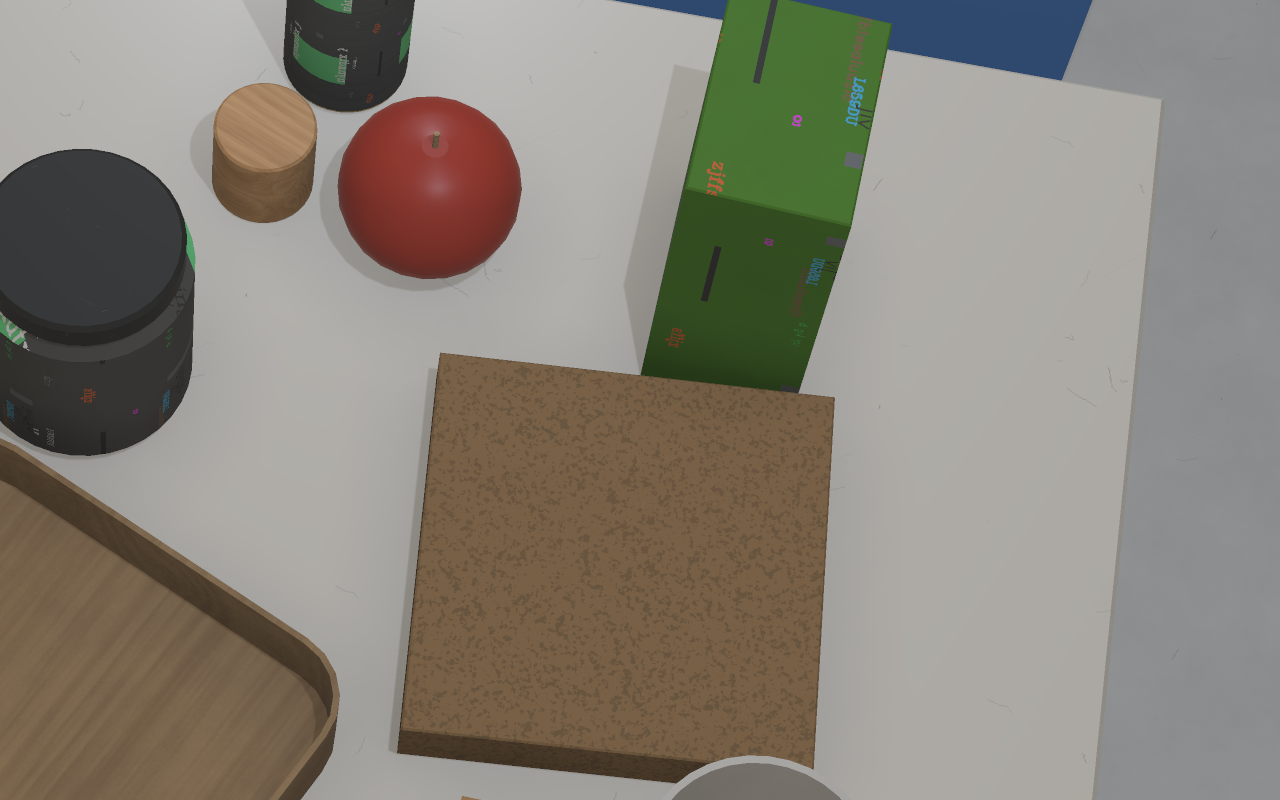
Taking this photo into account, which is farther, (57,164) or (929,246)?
(929,246)

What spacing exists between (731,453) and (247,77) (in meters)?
0.27

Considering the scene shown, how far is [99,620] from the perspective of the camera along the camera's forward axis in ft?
5.56

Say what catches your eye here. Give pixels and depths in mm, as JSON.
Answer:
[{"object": "cylinder", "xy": [264, 152], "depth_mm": 1747}, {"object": "jar", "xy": [92, 302], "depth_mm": 1636}]

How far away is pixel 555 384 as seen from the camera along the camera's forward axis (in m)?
1.74

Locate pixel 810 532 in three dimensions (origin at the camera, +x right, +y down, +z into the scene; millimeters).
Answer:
(69, 54, 1718)

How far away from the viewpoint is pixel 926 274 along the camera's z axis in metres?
1.81

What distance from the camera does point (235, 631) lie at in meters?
1.70

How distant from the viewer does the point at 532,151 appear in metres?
1.81

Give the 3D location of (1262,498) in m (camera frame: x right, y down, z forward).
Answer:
(0.388, 0.061, 2.652)

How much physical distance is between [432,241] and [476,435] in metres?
0.08

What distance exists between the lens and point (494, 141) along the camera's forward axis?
1.74 metres

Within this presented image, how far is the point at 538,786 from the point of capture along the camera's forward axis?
1685 millimetres

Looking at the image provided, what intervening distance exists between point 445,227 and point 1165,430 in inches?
40.45

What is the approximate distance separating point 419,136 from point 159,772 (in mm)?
279

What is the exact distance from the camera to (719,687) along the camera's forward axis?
66.29 inches

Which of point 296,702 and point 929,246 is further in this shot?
point 929,246
